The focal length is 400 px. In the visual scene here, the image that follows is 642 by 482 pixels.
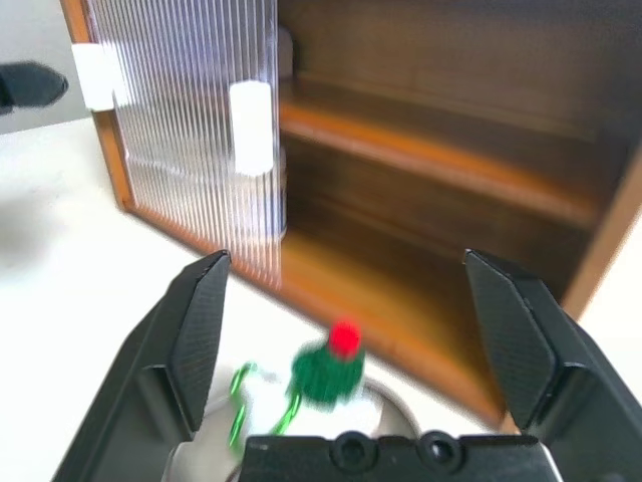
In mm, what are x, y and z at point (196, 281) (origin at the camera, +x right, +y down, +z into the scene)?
(-27, 9, 88)

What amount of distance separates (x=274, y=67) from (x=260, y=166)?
0.072 m

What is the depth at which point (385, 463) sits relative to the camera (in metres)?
0.062

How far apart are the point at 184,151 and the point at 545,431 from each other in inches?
13.33

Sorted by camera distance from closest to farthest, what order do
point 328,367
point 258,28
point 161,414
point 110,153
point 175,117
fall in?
point 161,414
point 328,367
point 258,28
point 175,117
point 110,153

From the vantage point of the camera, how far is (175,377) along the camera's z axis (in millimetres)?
70

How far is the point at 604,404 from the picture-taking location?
6.5cm

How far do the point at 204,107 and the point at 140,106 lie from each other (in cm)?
9.1

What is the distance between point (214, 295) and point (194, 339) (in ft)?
0.057

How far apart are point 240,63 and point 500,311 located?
0.794ft

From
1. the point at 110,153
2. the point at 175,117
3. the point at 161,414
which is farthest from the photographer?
the point at 110,153

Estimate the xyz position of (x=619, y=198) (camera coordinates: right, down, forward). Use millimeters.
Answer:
(132, -19, 170)

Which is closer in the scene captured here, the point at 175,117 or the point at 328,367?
the point at 328,367

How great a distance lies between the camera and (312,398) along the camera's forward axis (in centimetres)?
19.6

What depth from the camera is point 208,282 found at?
0.306 feet

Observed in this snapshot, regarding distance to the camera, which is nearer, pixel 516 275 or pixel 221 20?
pixel 516 275

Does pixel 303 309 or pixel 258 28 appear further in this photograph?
pixel 303 309

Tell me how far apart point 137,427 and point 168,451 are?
1.3 centimetres

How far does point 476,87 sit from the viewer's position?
0.354m

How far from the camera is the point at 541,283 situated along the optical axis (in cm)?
8.7

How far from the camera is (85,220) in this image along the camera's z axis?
0.461m

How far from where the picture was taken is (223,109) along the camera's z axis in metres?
0.294

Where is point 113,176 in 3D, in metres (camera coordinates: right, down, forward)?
(-0.224, -0.072, 0.435)
